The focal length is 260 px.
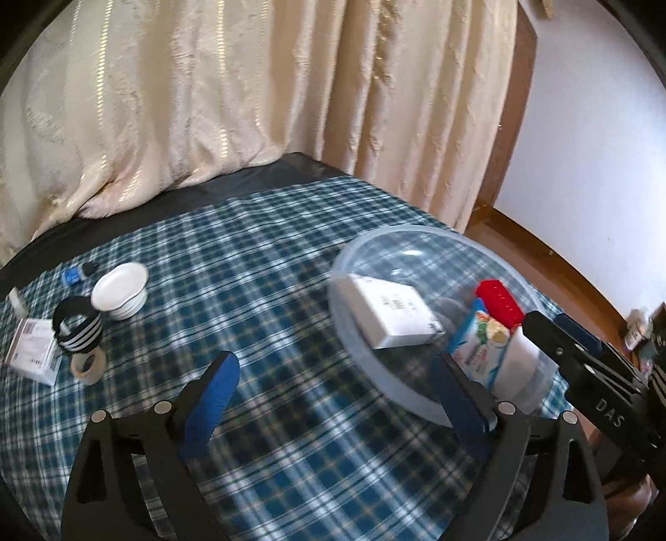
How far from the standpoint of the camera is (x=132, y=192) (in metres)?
0.31

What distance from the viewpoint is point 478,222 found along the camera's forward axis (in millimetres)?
2049

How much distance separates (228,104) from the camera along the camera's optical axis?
1.153ft

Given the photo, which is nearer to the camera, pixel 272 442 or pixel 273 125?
pixel 272 442

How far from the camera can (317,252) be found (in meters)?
0.27

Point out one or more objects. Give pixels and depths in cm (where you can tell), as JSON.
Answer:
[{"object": "small white carton", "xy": [33, 350]}, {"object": "table", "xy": [266, 291], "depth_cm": 22.4}, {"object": "small white dish", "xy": [120, 291], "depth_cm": 17.5}]

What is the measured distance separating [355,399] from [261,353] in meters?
0.08

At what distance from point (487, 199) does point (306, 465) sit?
2.35m

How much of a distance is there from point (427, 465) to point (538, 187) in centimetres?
245.5

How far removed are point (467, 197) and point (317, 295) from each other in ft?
4.01

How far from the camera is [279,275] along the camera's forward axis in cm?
24.1

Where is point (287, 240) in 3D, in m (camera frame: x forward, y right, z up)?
(0.283, -0.051, 0.048)

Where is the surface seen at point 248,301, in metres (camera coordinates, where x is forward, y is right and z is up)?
(0.214, -0.074, -0.016)

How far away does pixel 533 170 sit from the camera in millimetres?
1563

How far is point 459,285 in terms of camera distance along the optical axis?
263mm

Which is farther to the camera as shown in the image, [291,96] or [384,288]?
[291,96]

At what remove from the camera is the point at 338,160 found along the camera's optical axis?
577 millimetres
